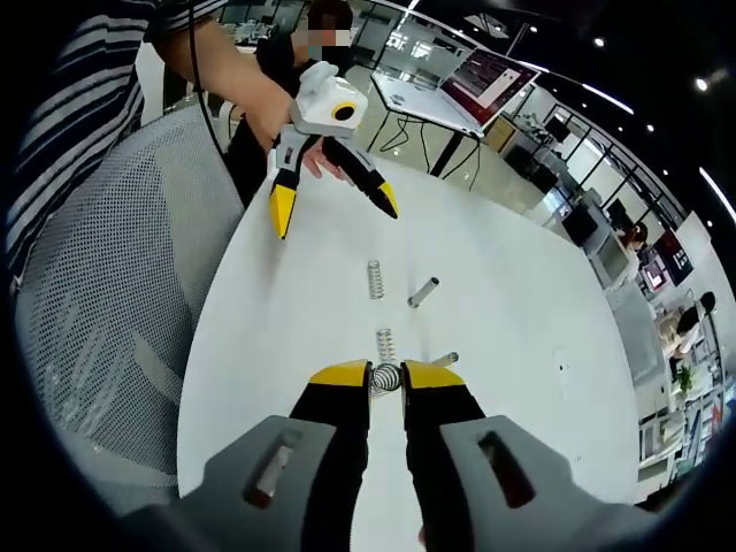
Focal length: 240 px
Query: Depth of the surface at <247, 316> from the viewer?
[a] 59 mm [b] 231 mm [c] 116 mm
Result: b
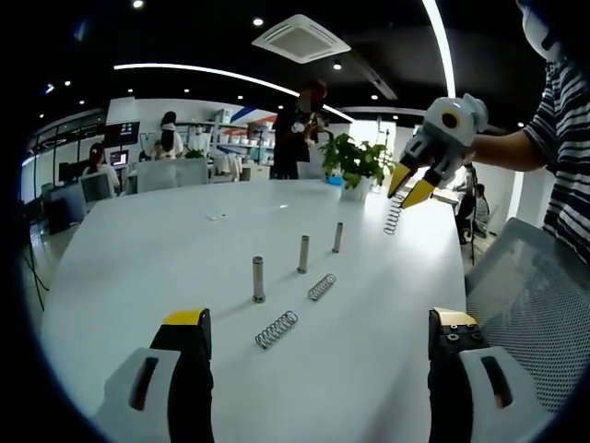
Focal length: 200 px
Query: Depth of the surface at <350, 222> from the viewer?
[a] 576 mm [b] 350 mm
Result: a
